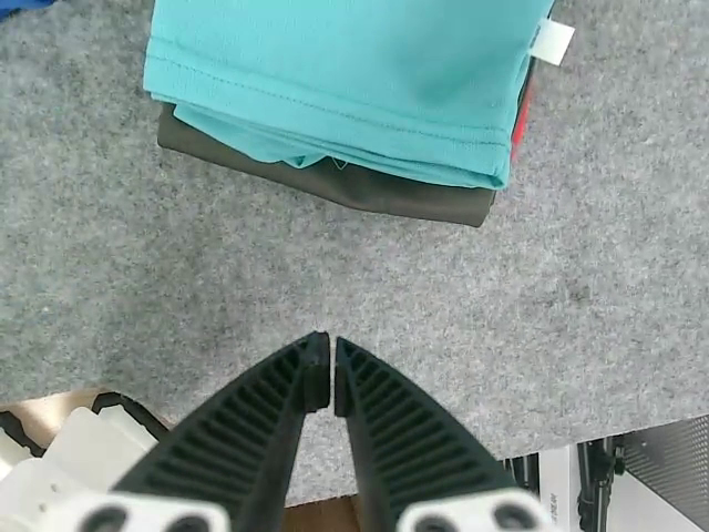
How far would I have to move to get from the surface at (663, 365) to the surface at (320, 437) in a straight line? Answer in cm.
Looks like 22.1 cm.
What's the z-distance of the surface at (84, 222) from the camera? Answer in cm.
Around 23.3 cm.
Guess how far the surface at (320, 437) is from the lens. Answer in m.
Maybe 0.283 m.
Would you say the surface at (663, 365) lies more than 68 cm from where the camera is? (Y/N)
N
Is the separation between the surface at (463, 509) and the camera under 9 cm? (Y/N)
Y
